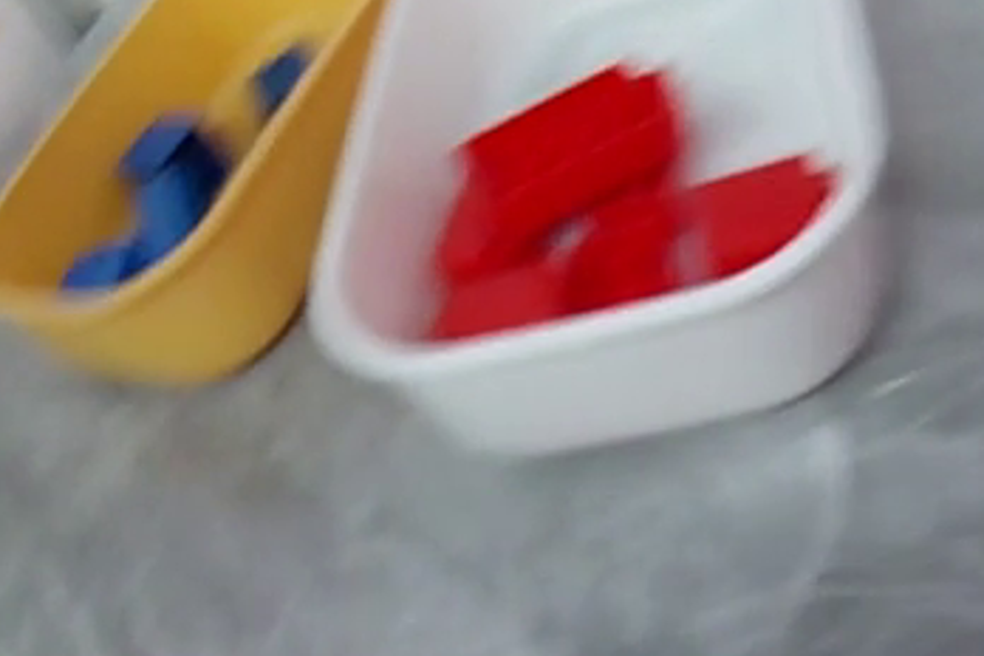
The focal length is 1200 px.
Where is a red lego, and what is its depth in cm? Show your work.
Location: (623, 261)
Opposite edges: (569, 253), (677, 253)
Span in the image = 677 − 569 = 108 px
Physical span ≈ 3.4 cm
Depth = focal length × physical span / span in the image = 1200 × 3.4 / 108 = 37.8 cm
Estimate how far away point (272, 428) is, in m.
0.409
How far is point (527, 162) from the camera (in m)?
0.360
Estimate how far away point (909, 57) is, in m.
0.403
